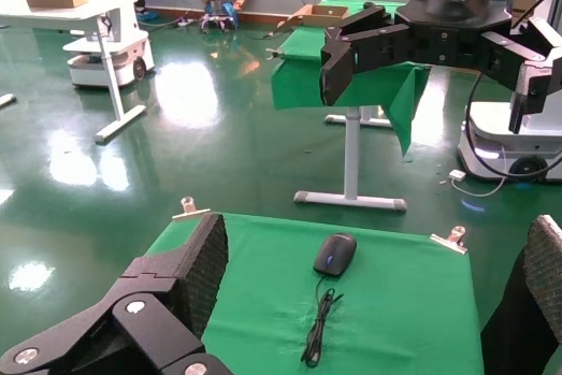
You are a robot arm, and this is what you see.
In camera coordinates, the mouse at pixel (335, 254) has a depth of 32.9 in.
